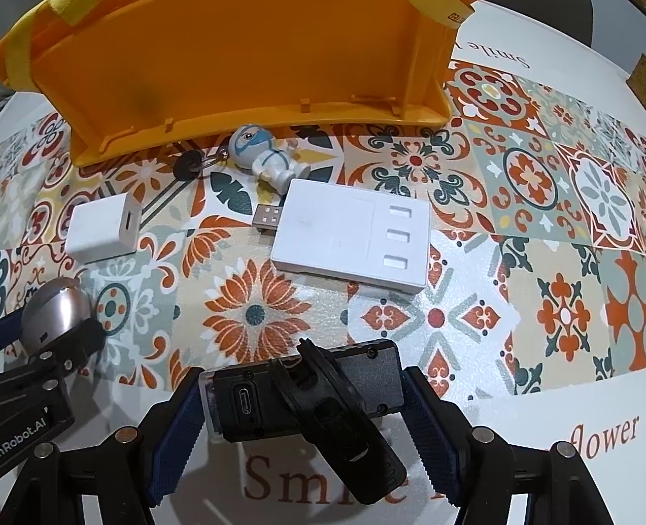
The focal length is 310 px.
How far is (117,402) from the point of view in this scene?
13.4 cm

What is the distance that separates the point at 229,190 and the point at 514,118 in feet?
0.789

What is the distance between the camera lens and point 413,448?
12.7 centimetres

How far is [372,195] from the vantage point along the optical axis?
156 millimetres

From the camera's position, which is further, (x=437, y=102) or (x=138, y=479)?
(x=437, y=102)

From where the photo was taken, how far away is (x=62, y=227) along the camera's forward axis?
18.1 cm

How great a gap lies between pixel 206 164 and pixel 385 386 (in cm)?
17.2

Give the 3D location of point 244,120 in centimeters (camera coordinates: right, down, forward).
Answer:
(-4.9, -9.3, 18.5)

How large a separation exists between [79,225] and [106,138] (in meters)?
0.080

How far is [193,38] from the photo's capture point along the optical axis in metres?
0.125

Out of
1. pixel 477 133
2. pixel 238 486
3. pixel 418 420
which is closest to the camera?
pixel 418 420

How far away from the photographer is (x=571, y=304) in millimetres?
152

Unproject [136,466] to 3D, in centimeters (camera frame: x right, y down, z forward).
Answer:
(-4.9, 5.3, 5.9)

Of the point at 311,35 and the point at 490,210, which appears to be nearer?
the point at 311,35

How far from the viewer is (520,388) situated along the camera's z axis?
0.135 metres

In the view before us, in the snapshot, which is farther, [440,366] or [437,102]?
[437,102]

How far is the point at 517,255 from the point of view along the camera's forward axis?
0.539 ft

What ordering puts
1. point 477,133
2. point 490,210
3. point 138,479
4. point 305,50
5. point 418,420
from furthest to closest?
point 477,133 → point 490,210 → point 305,50 → point 418,420 → point 138,479

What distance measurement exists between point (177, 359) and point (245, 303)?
0.047 m

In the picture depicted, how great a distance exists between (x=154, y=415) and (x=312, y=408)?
0.167ft

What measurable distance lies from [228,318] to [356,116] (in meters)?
0.144

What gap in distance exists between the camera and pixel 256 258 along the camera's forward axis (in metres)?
0.165

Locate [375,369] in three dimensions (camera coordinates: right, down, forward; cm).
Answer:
(1.9, 3.8, 10.6)
